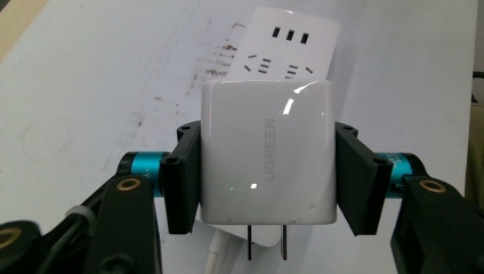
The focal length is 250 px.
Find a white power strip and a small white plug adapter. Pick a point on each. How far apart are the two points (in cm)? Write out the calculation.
White power strip: pixel (287, 49), depth ~ 23.1 cm
Small white plug adapter: pixel (269, 168), depth ~ 7.7 cm
Difference in the image plane ~ 9.7 cm
Depth difference = 23.1 - 7.7 = 15.4 cm
Distance = sqrt(difference in the image plane**2 + depth difference**2) = sqrt(9.7**2 + 15.4**2) = 18.2 cm
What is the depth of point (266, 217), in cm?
7.9
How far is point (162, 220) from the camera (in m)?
0.214
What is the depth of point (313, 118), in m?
0.077
